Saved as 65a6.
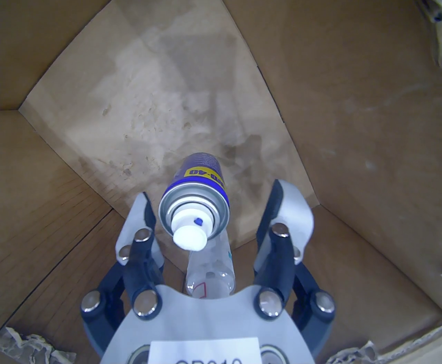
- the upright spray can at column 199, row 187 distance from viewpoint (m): 0.108
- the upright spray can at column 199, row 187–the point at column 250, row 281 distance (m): 0.159
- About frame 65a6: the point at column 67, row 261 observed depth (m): 0.137
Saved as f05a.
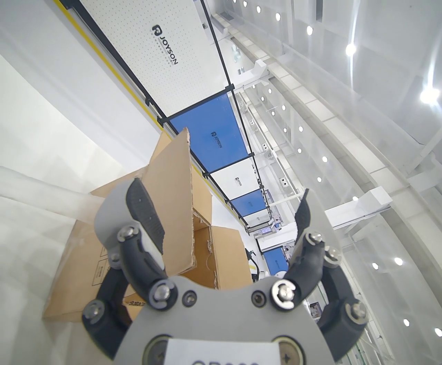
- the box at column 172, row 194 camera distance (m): 0.214
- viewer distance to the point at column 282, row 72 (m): 8.877
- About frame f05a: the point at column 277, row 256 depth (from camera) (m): 6.600
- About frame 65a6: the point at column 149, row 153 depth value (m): 0.182
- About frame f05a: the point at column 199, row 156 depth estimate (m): 3.091
